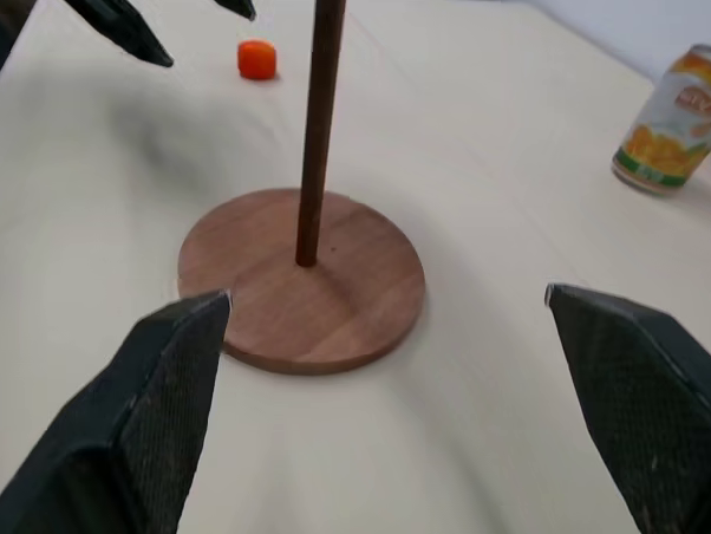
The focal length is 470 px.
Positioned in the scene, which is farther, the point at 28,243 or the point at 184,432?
the point at 28,243

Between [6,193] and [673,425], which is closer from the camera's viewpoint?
[673,425]

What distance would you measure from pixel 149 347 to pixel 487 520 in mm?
172

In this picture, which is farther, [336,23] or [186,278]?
[186,278]

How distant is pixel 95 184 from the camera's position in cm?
29.9

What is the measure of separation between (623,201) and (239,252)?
32.8 cm

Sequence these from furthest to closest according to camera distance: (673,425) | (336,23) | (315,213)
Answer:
(315,213) > (336,23) > (673,425)

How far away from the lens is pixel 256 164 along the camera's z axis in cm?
34.1

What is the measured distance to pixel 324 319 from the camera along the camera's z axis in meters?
0.235

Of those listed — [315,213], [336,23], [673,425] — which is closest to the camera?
[673,425]

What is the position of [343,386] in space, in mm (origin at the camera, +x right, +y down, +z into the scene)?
(-6, 57, 222)

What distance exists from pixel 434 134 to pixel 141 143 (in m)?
0.247

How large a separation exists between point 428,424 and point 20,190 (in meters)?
0.280

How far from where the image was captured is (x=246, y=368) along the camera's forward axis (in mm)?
220

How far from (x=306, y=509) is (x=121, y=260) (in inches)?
6.67

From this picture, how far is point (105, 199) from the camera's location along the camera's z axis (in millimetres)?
290

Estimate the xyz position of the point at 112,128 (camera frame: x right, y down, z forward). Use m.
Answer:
(-0.185, -0.106, 0.346)

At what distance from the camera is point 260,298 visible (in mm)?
239

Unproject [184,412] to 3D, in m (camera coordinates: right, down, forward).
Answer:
(-0.028, 0.024, 0.075)

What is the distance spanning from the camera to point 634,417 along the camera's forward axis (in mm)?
74

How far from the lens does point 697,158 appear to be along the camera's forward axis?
0.387 m

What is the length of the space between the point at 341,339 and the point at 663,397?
0.169 meters

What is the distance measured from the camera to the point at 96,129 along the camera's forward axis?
0.342 m
